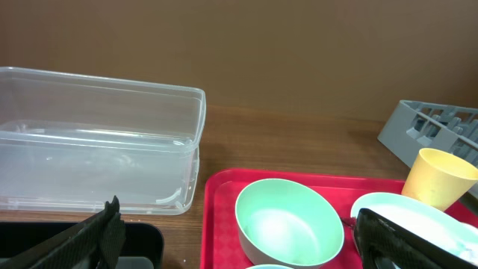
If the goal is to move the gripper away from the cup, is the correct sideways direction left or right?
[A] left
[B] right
[A] left
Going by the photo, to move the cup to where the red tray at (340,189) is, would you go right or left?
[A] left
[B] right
[A] left
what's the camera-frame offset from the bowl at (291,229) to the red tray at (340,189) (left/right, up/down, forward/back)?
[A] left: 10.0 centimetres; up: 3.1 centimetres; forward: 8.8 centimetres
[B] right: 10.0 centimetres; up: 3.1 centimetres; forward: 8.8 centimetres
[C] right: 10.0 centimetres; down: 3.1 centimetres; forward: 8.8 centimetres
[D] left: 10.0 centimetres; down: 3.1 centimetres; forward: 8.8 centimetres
[B] right: 10.0 centimetres; up: 3.1 centimetres; forward: 8.8 centimetres
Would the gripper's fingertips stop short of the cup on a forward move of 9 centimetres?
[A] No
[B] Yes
[B] Yes
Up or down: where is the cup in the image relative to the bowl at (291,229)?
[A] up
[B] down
[A] up
